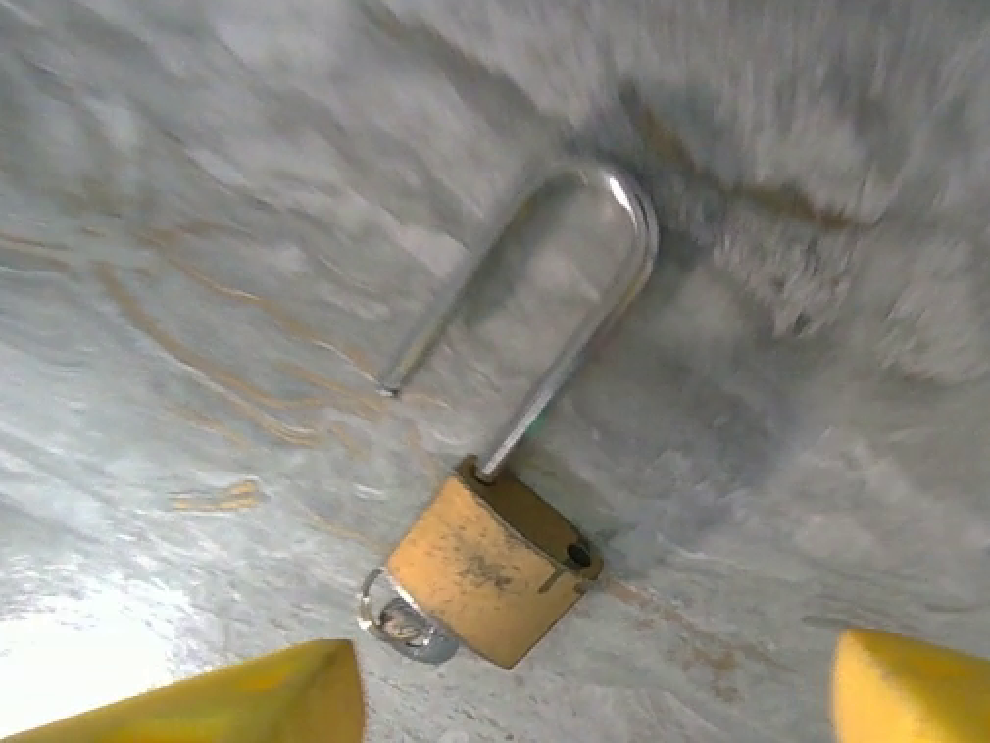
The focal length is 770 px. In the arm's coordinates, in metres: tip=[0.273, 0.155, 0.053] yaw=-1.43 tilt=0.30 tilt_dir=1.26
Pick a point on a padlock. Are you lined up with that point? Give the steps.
Padlock: at (489, 569)
Going straight down, the gripper lands at: (659, 521)
Offset right in the image ≈ -0.025 m
Offset up in the image ≈ -0.005 m
Image right, in the arm's axes = (cos(yaw), sin(yaw)) = (cos(-1.43), sin(-1.43)) = (0.140, -0.990)
Image up, in the arm's axes = (-sin(yaw), cos(yaw)) = (0.990, 0.140)
Move = offset right · image right + offset up · image up = -0.025 · (0.140, -0.990) + (-0.005) · (0.990, 0.140) = (-0.008, 0.024) m
New position = tip + move = (0.273, 0.155) + (-0.008, 0.024) = (0.265, 0.179) m
Distance to move = √((-0.008)² + 0.024²) = 0.025 m
Lined up (within 0.02 m)? 0.025 ≥ 0.02, so no
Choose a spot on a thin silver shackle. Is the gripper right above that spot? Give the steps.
Thin silver shackle: at (573, 275)
Going straight down, the gripper lands at: (659, 521)
Offset right in the image ≈ -0.013 m
Offset up in the image ≈ 0.042 m
Image right, in the arm's axes = (cos(yaw), sin(yaw)) = (cos(-1.43), sin(-1.43)) = (0.140, -0.990)
Image up, in the arm's axes = (-sin(yaw), cos(yaw)) = (0.990, 0.140)
Move = offset right · image right + offset up · image up = -0.013 · (0.140, -0.990) + 0.042 · (0.990, 0.140) = (0.040, 0.019) m
New position = tip + move = (0.273, 0.155) + (0.040, 0.019) = (0.313, 0.174) m
Distance to move = √(0.040² + 0.019²) = 0.044 m
Lined up (within 0.02 m)? 0.044 ≥ 0.02, so no
